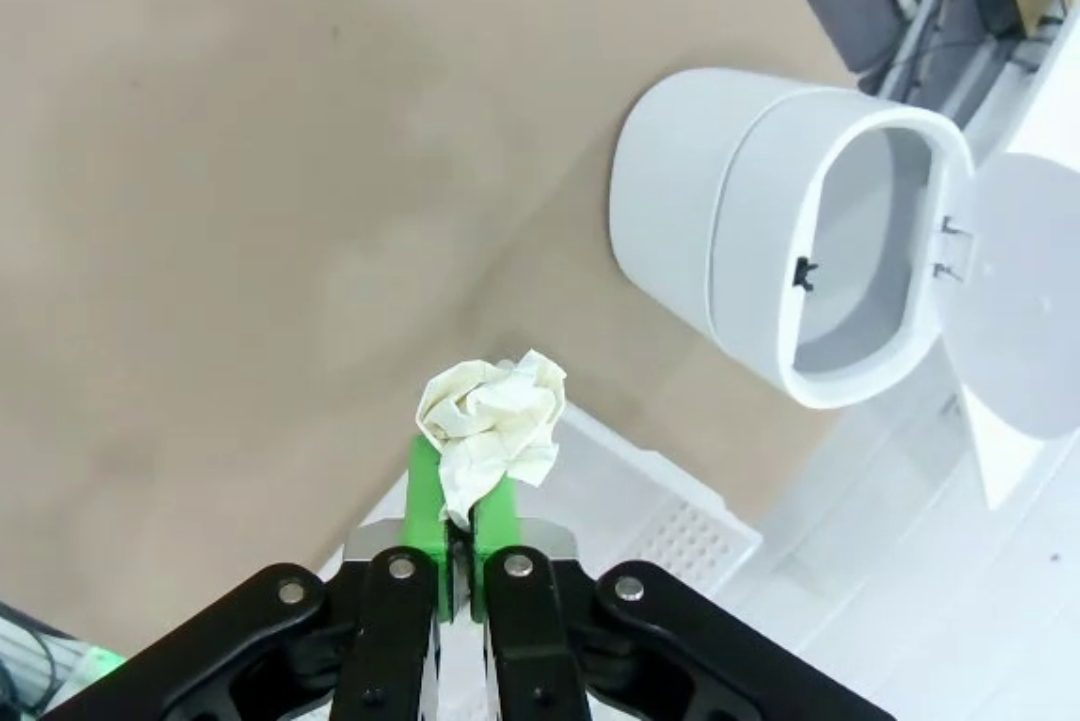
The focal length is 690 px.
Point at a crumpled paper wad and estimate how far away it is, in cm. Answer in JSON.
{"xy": [495, 411], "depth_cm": 12.4}
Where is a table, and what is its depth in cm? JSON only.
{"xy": [217, 160], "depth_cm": 28.3}
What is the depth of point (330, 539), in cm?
37.9
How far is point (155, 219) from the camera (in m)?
0.283
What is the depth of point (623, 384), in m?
0.404
